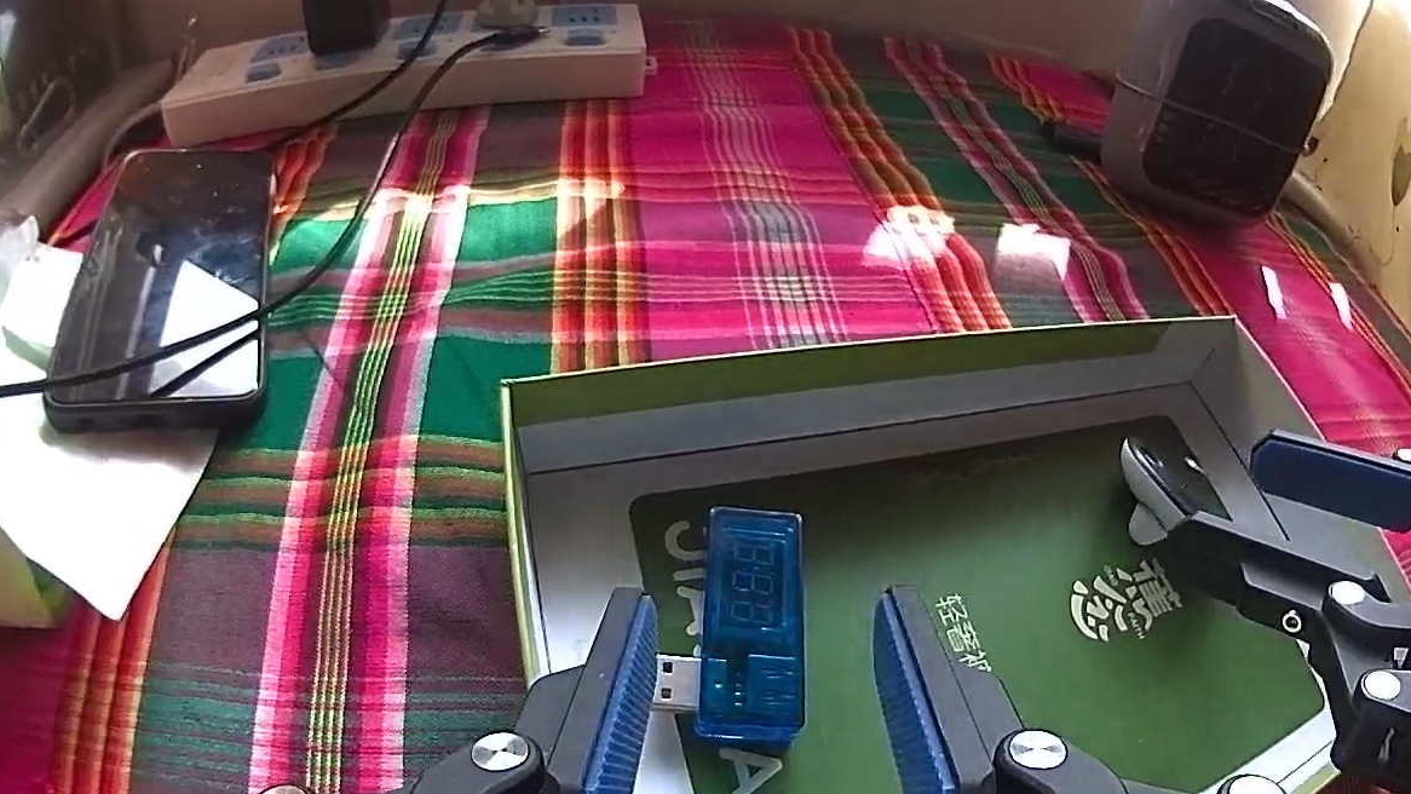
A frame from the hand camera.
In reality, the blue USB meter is 22mm wide.
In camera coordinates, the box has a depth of 182mm.
